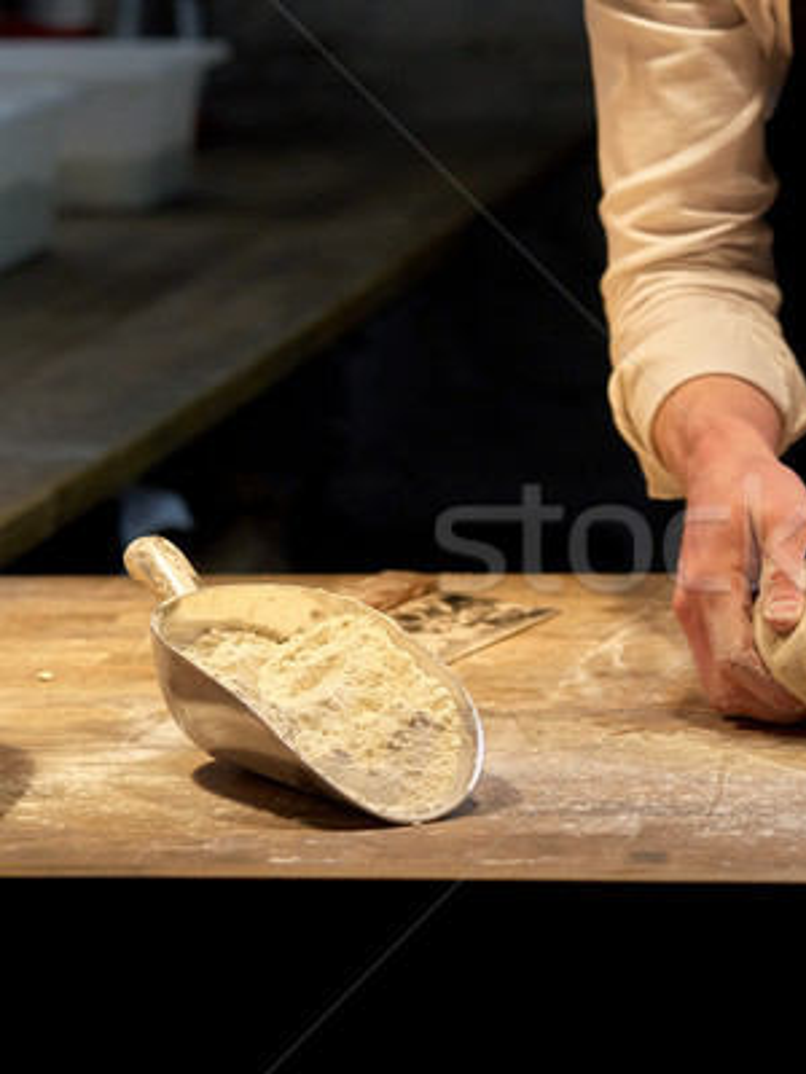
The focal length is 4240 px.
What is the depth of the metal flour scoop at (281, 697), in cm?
209.6
